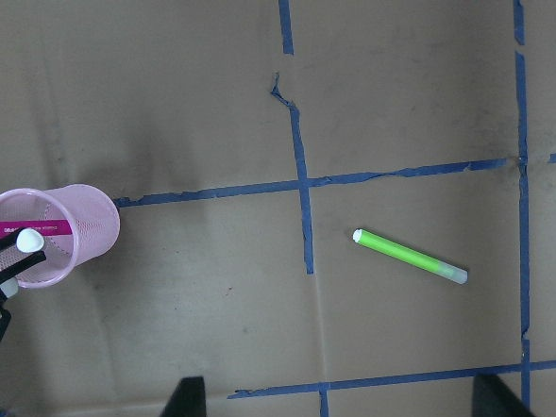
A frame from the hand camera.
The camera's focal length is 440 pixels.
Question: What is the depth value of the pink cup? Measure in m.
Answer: 0.413 m

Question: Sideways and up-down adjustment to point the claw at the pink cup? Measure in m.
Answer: 0.225 m to the left and 0.055 m up

